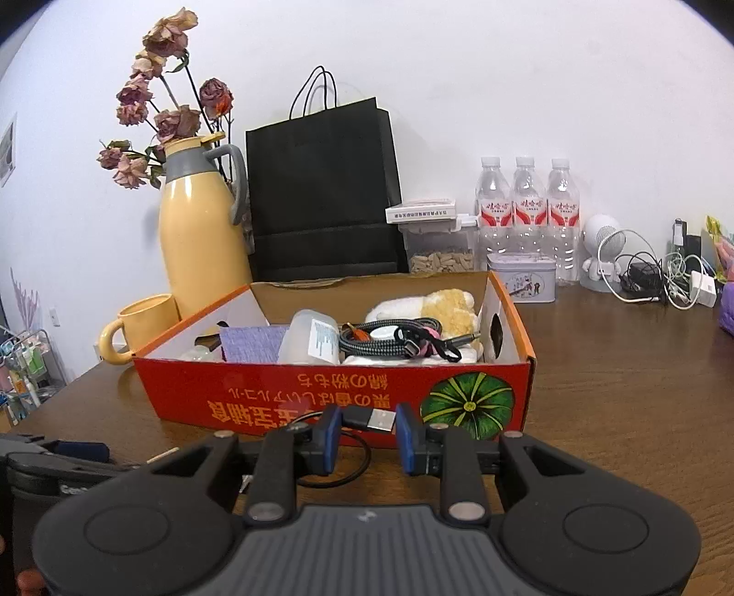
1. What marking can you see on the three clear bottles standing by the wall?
Each one has a red and white label with writing on it.
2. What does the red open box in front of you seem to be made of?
It seems to be made of cardboard.
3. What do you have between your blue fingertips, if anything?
A black cable's USB plug with a silver metal end is between my blue fingertips.
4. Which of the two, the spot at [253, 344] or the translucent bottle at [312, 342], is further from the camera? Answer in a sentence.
The more distant is the spot at [253, 344].
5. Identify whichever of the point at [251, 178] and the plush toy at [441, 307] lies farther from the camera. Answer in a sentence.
That's the point at [251, 178].
